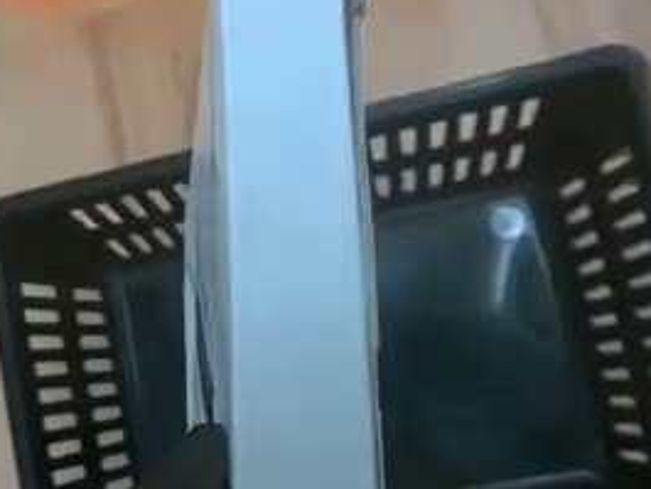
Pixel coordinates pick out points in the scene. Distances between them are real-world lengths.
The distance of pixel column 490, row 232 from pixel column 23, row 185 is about 0.143 m.
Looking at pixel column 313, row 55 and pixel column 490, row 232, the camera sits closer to pixel column 313, row 55.
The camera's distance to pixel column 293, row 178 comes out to 0.091 m.
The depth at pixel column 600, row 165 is 0.200 m.
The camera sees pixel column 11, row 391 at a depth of 0.182 m.
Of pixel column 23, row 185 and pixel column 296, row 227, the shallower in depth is pixel column 296, row 227.
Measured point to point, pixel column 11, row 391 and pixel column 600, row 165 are 0.149 m apart.
